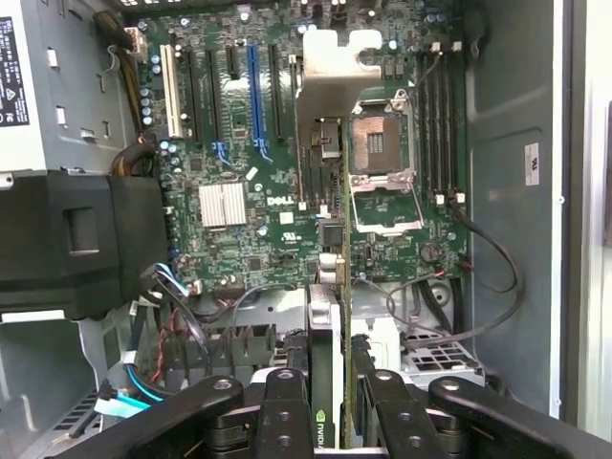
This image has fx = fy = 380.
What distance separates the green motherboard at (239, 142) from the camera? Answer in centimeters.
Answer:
Maybe 37.8 cm.
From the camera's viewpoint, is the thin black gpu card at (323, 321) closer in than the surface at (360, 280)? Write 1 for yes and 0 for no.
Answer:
1
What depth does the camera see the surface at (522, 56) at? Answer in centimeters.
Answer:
Depth: 27.8 cm.
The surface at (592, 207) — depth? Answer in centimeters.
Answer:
The depth is 23.0 cm.
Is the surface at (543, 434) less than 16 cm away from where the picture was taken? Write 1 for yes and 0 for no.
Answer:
1
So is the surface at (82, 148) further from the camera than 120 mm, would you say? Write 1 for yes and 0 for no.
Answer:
1
